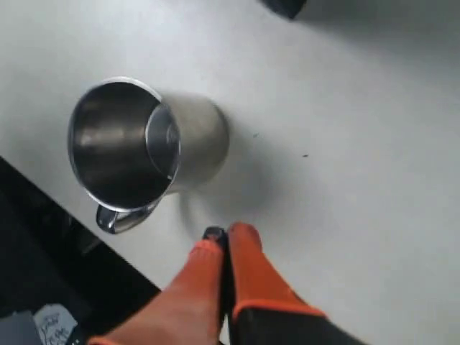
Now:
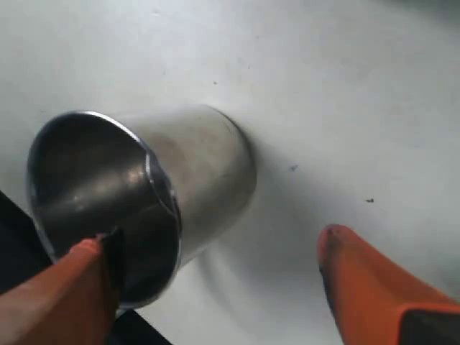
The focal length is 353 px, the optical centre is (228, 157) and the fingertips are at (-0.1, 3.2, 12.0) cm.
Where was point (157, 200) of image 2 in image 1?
[148, 156]
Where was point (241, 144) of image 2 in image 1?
[219, 119]
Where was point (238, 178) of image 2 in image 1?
[217, 140]
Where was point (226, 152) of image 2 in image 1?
[211, 122]
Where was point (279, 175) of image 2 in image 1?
[246, 140]
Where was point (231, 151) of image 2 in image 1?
[213, 122]
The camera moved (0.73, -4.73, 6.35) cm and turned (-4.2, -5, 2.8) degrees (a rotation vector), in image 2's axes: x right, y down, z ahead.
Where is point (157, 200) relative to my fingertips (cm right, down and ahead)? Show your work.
Same point in image 1: (148, 156)
Lens distortion: small
Corrected for the turn = (148, 156) rotated by (4.2, 5, -2.8) degrees = (179, 133)
Shift in y = 133 − 200 = -67 px
Pixels from centre = 133 − 157 = -24 px
Depth = (focal length × move down − pixels from centre × move ahead) ÷ shift = (353 × (-4.73) − (-24) × 6.35) ÷ (-67) = (-1669.69 − (-152.4)) ÷ (-67) = -1517.29 ÷ (-67) = 22.6 cm
Right of the camera = (x − centre x) × depth ÷ focal length = (157 − 228) × 22.6 ÷ 353 = -4.5 cm
Down from the camera = (y − centre y) × depth ÷ focal length = (200 − 157) × 22.6 ÷ 353 = 2.8 cm
From the fingertips = (right, down, depth) − fingertips = (-4.5, 2.8, 22.6) − (-0.1, 3.2, 12.0) = (-4.4, -0.4, 10.6) cm
Between the fingers? no
